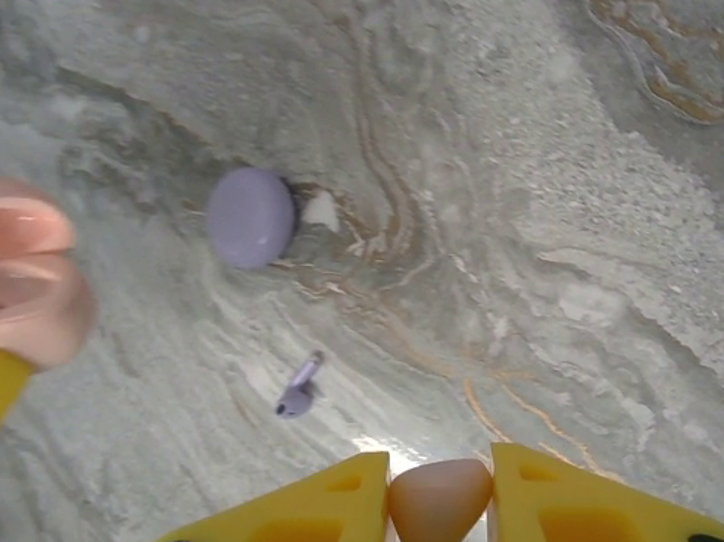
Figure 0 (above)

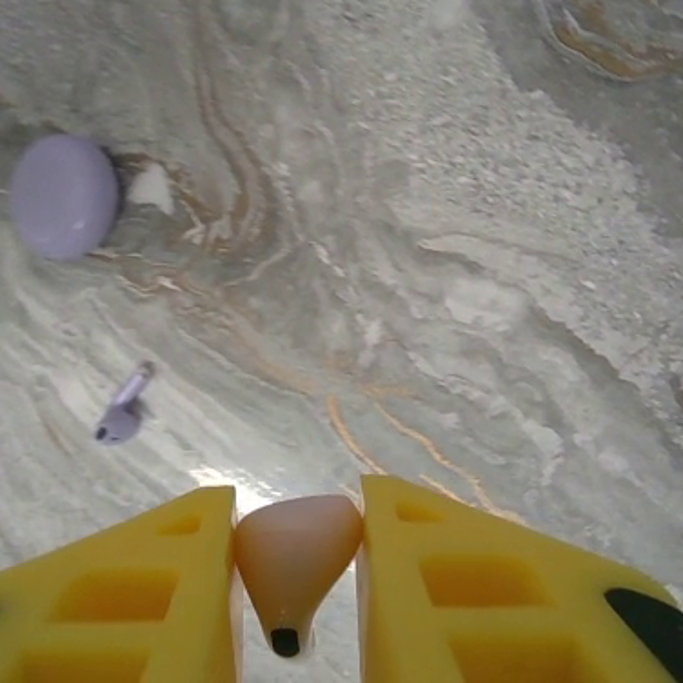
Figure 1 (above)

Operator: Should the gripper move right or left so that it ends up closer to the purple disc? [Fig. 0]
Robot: Left
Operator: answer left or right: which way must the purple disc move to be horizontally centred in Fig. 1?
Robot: Right
